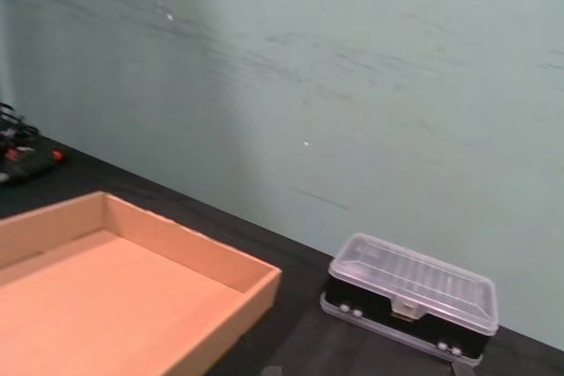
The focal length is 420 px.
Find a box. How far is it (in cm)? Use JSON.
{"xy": [422, 301], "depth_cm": 36.3}
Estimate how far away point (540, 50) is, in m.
0.562
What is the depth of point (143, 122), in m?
0.850
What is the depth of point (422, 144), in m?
0.662
